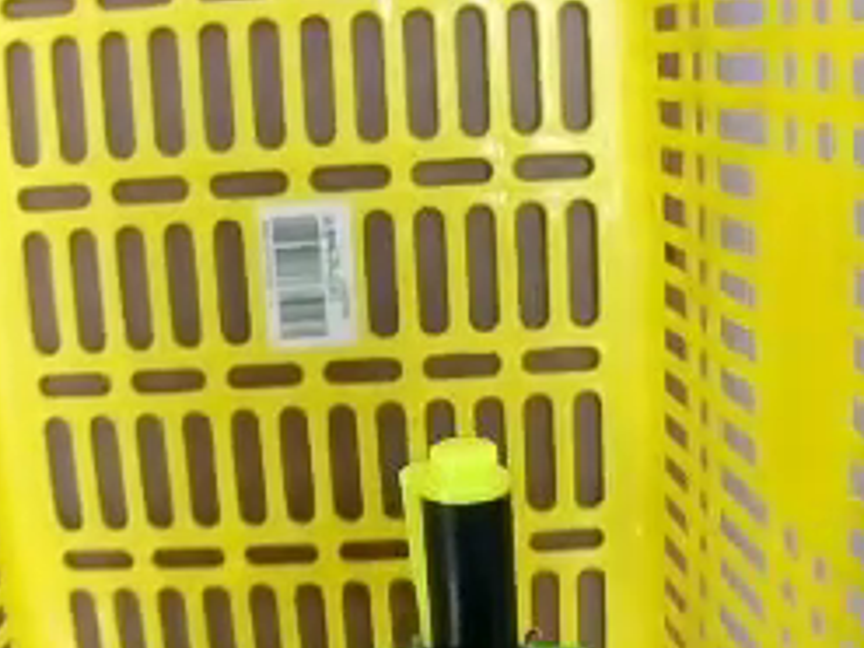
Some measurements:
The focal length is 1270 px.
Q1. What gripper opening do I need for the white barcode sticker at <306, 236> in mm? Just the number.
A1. 25

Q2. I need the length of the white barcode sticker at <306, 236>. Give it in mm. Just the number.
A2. 38

